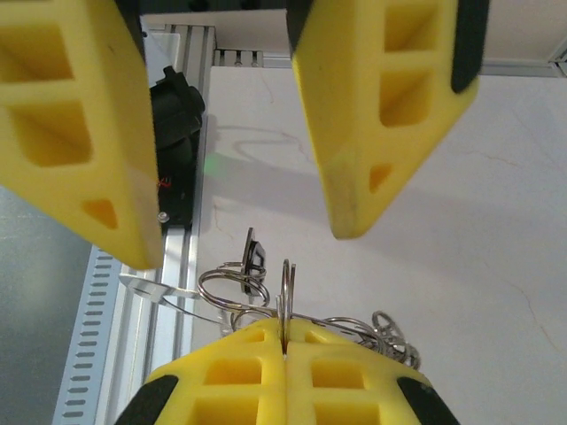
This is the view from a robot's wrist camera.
The keys at (146, 288) sit 0.40 meters from the camera.
From where the picture was taken, the slotted rail at (124, 372) is about 0.36 meters away.
A straight line from the spot at (199, 28) to the spot at (497, 382) would be 0.70 meters long.
The camera's distance to the spot at (538, 198) comes out to 0.51 meters.
In camera coordinates, the spot at (496, 104) has a depth of 0.61 meters.
The actual distance between the spot at (192, 311) and the keys at (146, 288) is close to 0.06 meters.
The distance between the lens and the spot at (192, 311) is 0.40 meters.
